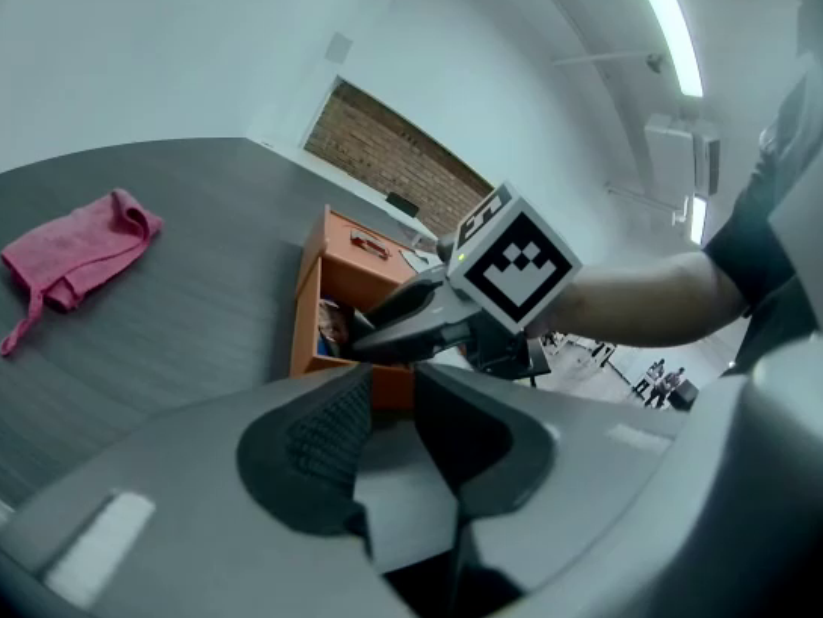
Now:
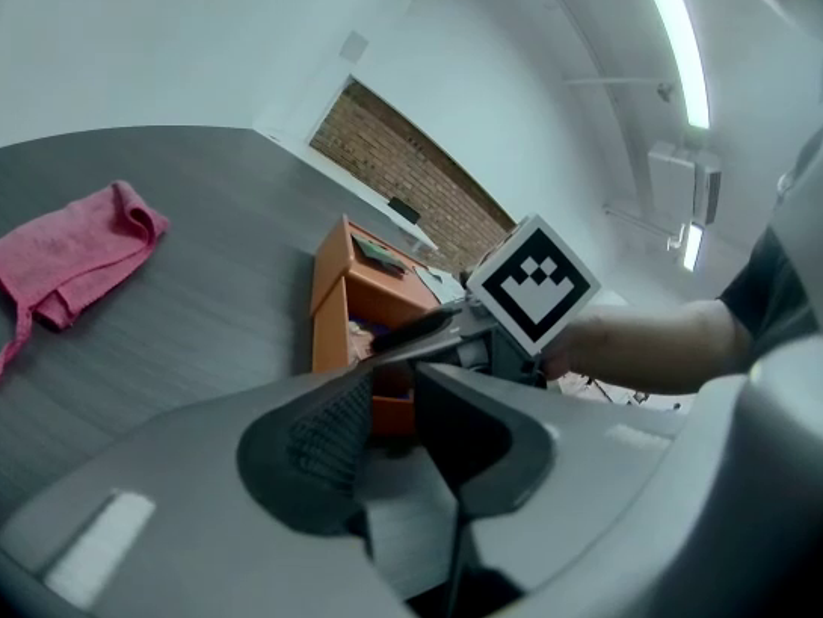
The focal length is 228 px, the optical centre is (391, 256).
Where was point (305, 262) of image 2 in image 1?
[294, 253]
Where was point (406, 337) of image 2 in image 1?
[389, 316]
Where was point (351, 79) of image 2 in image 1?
[339, 80]
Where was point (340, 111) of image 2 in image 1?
[331, 112]
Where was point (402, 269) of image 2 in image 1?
[385, 251]
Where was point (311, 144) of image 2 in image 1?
[306, 147]
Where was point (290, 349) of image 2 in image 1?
[274, 328]
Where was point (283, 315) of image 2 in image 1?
[269, 298]
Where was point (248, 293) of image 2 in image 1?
[237, 280]
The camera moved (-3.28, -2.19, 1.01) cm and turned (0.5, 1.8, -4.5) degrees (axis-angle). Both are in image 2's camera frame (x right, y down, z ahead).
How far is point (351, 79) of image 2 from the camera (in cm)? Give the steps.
In image 1: (339, 80)
Lens distortion: too large to triangulate
Estimated depth ≈ 146.2 cm
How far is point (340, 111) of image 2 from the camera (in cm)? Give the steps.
In image 1: (331, 112)
Lens distortion: too large to triangulate
Estimated depth ≈ 161.3 cm
